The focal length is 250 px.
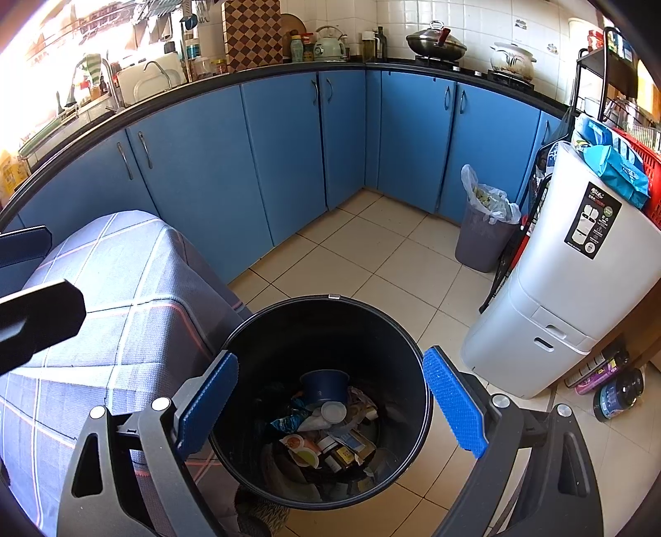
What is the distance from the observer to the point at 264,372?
0.332 m

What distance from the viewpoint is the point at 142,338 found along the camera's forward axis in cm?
17.2

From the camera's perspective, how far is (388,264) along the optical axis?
1069 mm

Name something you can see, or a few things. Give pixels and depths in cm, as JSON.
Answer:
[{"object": "cloth", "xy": [124, 269], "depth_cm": 23.4}, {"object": "trash", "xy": [326, 426], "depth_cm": 35.8}, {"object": "bin", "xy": [331, 298], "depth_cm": 28.0}]

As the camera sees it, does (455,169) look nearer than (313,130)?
No

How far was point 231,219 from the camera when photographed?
0.851 m

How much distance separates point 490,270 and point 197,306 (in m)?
1.162

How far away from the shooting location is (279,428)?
1.169 ft

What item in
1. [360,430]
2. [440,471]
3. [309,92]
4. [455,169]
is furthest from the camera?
[455,169]

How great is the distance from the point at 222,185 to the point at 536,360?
1109mm

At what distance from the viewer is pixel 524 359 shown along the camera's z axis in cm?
54.3

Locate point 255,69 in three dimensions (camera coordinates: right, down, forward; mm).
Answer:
(-243, -684, 580)

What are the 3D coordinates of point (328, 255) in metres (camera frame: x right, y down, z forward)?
(-0.007, -0.110, 1.119)

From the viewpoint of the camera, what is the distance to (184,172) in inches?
24.23

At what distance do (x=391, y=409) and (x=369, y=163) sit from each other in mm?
1317

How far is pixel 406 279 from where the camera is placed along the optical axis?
3.329ft

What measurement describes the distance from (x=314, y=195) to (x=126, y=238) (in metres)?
0.957

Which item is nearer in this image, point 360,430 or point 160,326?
point 160,326
